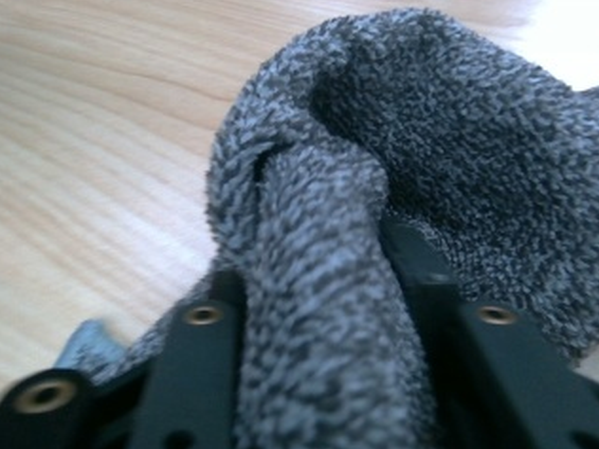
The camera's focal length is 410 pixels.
Which is closer: point <232, 216>, point <171, 228>? Point <232, 216>.
which is deeper point <556, 61> or the grey terry cloth located at <419, 148> Point <556, 61>.
Determine the distance from the grey terry cloth located at <419, 148> to point <239, 23>. 123 mm.
Need depth of point <404, 129> from the camera. 101 mm.
Which is further into the scene, point <139, 283> or point <239, 23>? Point <239, 23>.
From the camera, how far is point <114, 323>? 111 mm.
